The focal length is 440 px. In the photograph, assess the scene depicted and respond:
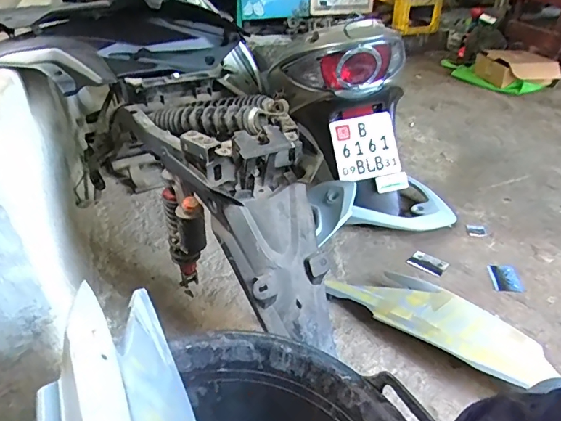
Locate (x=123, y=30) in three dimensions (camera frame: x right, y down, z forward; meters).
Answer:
(-0.352, -0.404, 0.982)

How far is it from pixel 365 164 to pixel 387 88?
20.7cm

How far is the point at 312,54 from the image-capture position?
1093 millimetres

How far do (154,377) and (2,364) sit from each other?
0.571 metres

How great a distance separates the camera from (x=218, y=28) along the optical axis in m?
0.996

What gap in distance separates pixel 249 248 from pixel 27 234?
0.393 meters

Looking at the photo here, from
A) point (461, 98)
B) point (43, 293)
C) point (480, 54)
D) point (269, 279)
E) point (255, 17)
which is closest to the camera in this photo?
point (269, 279)

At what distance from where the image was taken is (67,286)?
900 mm

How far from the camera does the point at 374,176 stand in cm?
117.2

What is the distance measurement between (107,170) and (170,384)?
104.8 cm

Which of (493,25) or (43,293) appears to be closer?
(43,293)

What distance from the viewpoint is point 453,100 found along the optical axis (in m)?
1.848

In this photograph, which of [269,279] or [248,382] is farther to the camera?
[269,279]

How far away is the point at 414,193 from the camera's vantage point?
124.1cm

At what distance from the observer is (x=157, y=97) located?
0.922m

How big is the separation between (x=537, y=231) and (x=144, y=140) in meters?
1.016

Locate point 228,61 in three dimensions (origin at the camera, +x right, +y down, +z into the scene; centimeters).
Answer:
(-17.2, -50.0, 145.7)

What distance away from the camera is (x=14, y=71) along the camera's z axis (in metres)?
0.831

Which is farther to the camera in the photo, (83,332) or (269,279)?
(269,279)

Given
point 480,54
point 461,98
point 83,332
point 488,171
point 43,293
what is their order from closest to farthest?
point 83,332 < point 43,293 < point 488,171 < point 461,98 < point 480,54

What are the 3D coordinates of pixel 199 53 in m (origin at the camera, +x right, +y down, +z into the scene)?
(-0.177, -0.345, 0.956)

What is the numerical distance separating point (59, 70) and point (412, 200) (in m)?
0.925

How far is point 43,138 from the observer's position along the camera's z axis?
3.071ft
